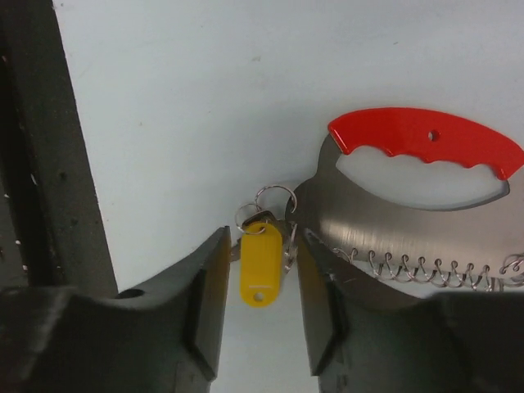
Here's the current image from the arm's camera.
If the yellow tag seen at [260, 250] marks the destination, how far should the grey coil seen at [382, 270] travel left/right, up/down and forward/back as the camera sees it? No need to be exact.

Left by 7cm, then up by 2cm, then back by 3cm

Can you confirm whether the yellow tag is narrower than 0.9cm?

No

